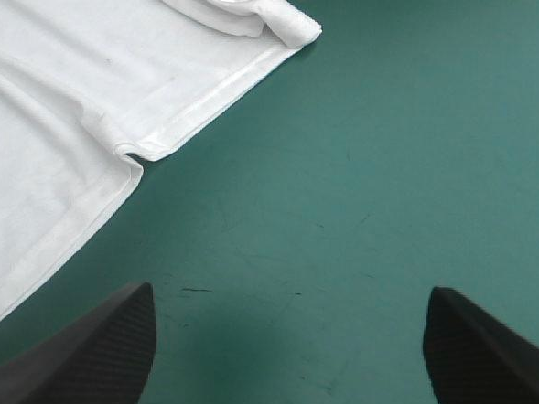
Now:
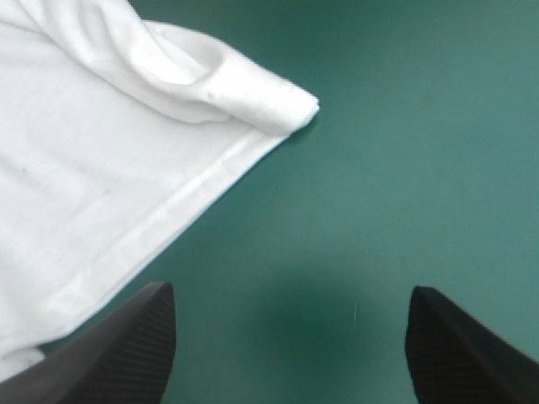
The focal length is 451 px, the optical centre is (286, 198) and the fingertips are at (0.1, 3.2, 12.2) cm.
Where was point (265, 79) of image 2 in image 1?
[289, 6]
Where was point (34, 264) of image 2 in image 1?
[120, 122]
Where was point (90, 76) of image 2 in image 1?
[155, 2]
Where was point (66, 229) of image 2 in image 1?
[143, 101]
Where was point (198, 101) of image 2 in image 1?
[249, 13]
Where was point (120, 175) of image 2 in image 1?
[181, 68]
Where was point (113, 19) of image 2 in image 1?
out of view
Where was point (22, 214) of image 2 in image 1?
[108, 89]
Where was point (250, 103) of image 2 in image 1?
[282, 18]
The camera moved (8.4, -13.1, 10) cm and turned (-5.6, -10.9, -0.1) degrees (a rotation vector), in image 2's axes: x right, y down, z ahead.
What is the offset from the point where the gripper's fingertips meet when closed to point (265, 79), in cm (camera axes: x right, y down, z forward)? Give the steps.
Same point in image 1: (289, 6)
Lens distortion: small
With the camera's turn undone = (289, 6) rotated by (5.6, 10.9, 0.1) degrees = (379, -53)
Disparity in y = -53 - 79 = -132 px
Pixels from centre = -53 - 198 = -251 px
Depth = (focal length × move down - pixels from centre × move ahead) / disparity = (451 × (-13.1) - (-251) × 10) / (-132) = (-5908.1 - (-2510)) / (-132) = -3398.1 / (-132) = 25.7 cm
Right of the camera = (x - centre x) × depth / focal length = (265 - 286) × 25.7 / 451 = -1.2 cm
Down from the camera = (y - centre y) × depth / focal length = (79 - 198) × 25.7 / 451 = -6.8 cm
From the fingertips = (right, down, depth) - fingertips = (-1.2, -6.8, 25.7) - (0.1, 3.2, 12.2) = (-1.3, -10.0, 13.5) cm
Between the fingers? no
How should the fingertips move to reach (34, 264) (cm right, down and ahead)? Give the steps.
Same point in image 1: (120, 122)
Lens distortion: small
With the camera's turn undone = (120, 122) rotated by (5.6, 10.9, 0.1) degrees = (210, 80)
Disparity in y = 80 - 264 = -184 px
Pixels from centre = 80 - 198 = -118 px
Depth = (focal length × move down - pixels from centre × move ahead) / disparity = (451 × (-13.1) - (-118) × 10) / (-184) = (-5908.1 - (-1180)) / (-184) = -4728.1 / (-184) = 25.7 cm
Right of the camera ≈ -14.2 cm
Down from the camera ≈ 3.7 cm
From the fingertips = (right, down, depth) - fingertips = (-14.2, 3.7, 25.7) - (0.1, 3.2, 12.2) = (-14.3, 0.5, 13.5) cm
Between the fingers? no
